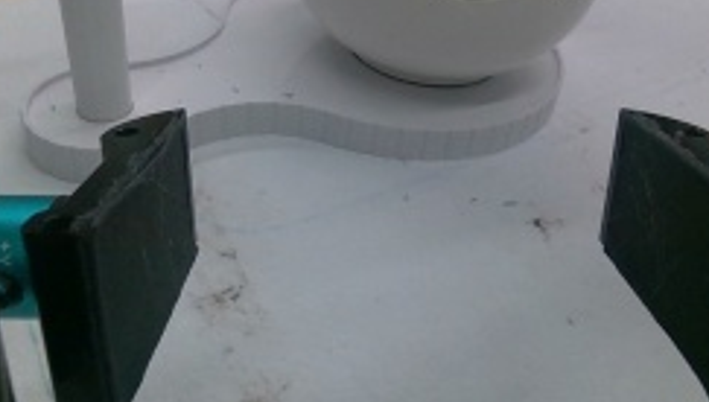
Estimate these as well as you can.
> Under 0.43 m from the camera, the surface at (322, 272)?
Yes
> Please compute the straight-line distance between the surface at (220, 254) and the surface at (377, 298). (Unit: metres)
0.053 m
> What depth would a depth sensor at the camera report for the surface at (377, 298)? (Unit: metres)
0.205 m
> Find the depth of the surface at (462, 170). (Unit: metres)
0.259 m
